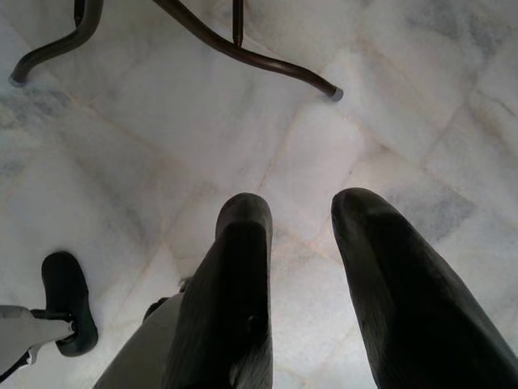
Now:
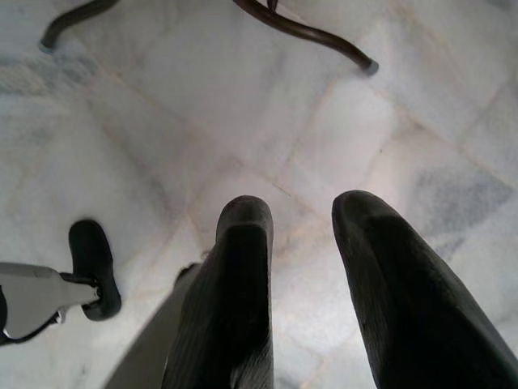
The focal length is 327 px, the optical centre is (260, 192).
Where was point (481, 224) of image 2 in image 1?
[447, 238]
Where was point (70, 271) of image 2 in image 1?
[43, 307]
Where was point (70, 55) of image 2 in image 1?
[41, 88]
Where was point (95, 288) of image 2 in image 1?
[70, 323]
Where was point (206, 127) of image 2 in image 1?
[180, 155]
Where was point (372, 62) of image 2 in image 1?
[337, 89]
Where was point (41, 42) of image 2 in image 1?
[12, 77]
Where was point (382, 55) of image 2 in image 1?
[346, 82]
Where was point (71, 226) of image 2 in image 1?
[44, 260]
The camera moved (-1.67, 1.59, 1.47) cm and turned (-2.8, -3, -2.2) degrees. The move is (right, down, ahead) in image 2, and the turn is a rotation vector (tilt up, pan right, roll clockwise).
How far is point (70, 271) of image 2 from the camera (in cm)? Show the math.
Match in image 1: (43, 307)
Lens distortion: small
Without the rotation = (43, 307) rotated by (2.8, 3, 2.2) degrees = (66, 278)
Disparity in y = 278 − 271 = 7 px, too small to triangulate
Depth by eye ≈ 64.8 cm
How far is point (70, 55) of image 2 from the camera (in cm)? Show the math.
Match in image 1: (41, 88)
Lens distortion: small
Without the rotation = (41, 88) rotated by (2.8, 3, 2.2) degrees = (66, 66)
Disparity in y = 66 − 55 = 11 px
Pixels from centre = 66 − 192 = -126 px
Depth = (focal length × move down − pixels from centre × move ahead) / disparity = (327 × 1.59 − (-126) × 1.47) / 11 = (519.93 − (-185.22)) / 11 = 705.15 / 11 = 64.1 cm
